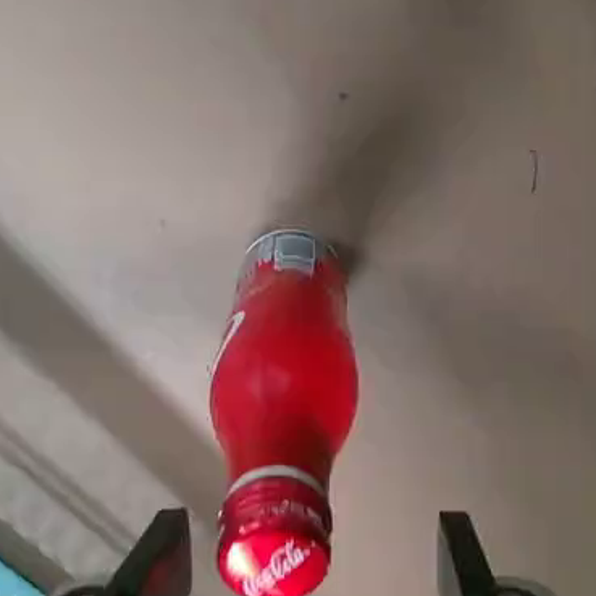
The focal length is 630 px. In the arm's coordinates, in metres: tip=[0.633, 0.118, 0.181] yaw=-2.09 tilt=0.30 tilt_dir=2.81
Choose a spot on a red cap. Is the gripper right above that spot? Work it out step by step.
Red cap: pixel (273, 562)
Spot straight below the gripper: (317, 531)
Offset right in the picture ≈ -0.011 m
Offset up in the picture ≈ -0.001 m
Picture right, in the arm's axes = (cos(yaw), sin(yaw)) = (cos(-2.09), sin(-2.09)) = (-0.496, -0.868)
Picture up, in the arm's axes = (-sin(yaw), cos(yaw)) = (0.868, -0.496)
Move = offset right · picture right + offset up · picture up = -0.011 · (-0.496, -0.868) + (-0.001) · (0.868, -0.496) = (0.005, 0.010) m
Target = tip + move = (0.633, 0.118) + (0.005, 0.010) = (0.638, 0.128) m
Distance to move = √(0.005² + 0.010²) = 0.011 m
Lined up (within 0.02 m)? 0.011 < 0.02, so yes
